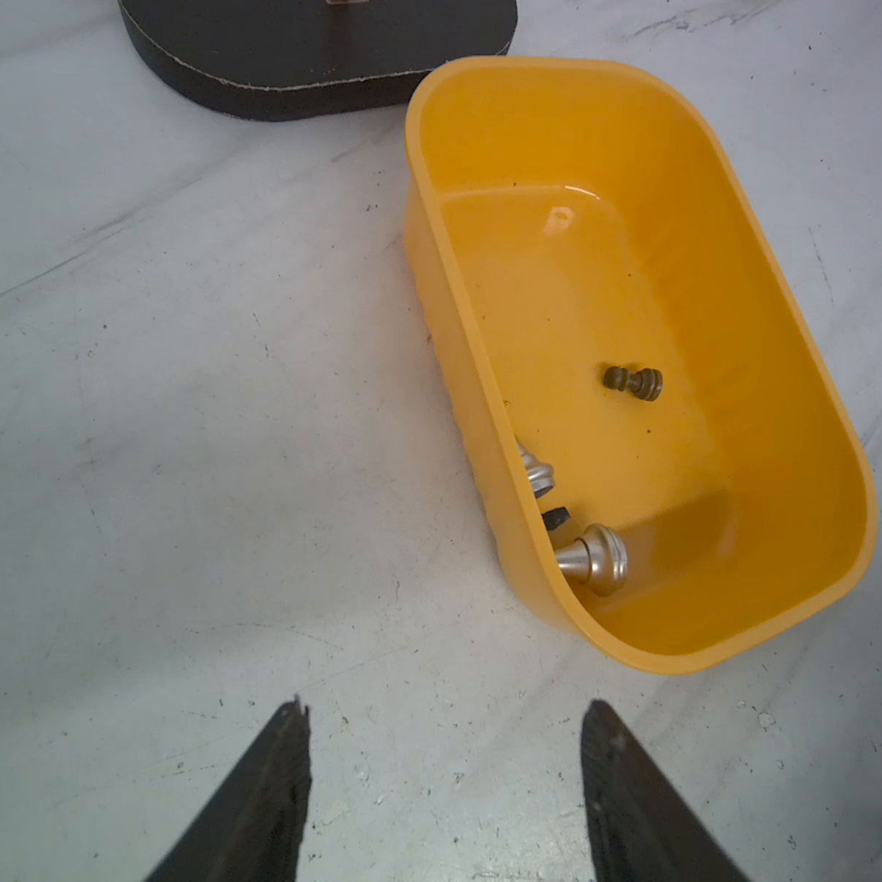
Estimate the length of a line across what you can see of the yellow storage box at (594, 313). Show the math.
Real span ≈ 23.8 cm
Opposite edges: (480, 58), (746, 650)
Apparent span = √((746 − 480)² + (650 − 58)²) = 649 px
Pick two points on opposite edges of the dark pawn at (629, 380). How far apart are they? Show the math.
Real span ≈ 3.0 cm
Opposite edges: (602, 375), (662, 387)
Apparent span = √((662 − 602)² + (387 − 375)²) = 61 px
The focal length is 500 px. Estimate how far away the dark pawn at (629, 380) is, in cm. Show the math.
Depth = focal length × real span / apparent span = 500 × 3.0 / 61 = 24.6 cm
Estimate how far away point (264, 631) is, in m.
0.19
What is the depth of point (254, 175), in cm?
23.7
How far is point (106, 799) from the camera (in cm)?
16.2
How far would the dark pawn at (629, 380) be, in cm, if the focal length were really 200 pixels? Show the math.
Depth = focal length × real span / apparent span = 200 × 3.0 / 61 = 9.8 cm
